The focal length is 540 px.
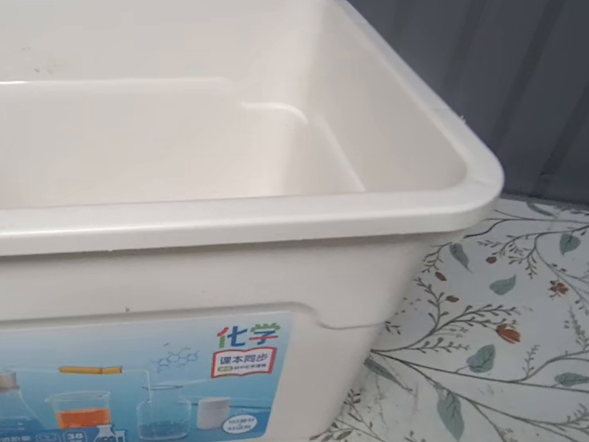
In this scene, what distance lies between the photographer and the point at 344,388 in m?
0.282

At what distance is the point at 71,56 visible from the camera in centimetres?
34.7

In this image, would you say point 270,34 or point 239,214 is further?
point 270,34

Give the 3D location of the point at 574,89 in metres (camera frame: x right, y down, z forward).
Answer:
(0.231, -0.101, 0.542)

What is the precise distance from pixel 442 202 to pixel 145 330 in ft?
0.395

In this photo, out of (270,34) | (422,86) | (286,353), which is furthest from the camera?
(270,34)

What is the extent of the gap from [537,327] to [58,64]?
1.227ft

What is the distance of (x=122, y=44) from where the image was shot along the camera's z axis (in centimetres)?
35.5

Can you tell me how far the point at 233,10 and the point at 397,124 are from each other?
0.151 metres

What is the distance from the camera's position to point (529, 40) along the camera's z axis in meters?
0.522

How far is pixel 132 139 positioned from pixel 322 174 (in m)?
0.140

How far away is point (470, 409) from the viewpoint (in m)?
0.353

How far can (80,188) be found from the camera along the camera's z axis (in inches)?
15.41

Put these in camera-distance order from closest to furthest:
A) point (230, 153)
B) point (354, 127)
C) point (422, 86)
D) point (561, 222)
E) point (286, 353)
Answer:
point (286, 353), point (422, 86), point (354, 127), point (230, 153), point (561, 222)

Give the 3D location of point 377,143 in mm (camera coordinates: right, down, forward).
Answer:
(37, -35, 291)

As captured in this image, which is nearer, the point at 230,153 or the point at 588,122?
the point at 230,153

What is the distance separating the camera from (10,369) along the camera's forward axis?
0.677 ft

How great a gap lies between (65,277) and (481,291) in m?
0.342

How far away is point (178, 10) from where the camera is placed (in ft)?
1.171

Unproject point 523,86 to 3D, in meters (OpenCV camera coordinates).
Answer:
(0.192, -0.106, 0.543)

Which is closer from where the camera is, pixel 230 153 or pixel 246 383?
pixel 246 383

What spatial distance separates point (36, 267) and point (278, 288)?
92 mm

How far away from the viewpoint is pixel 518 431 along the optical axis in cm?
34.6
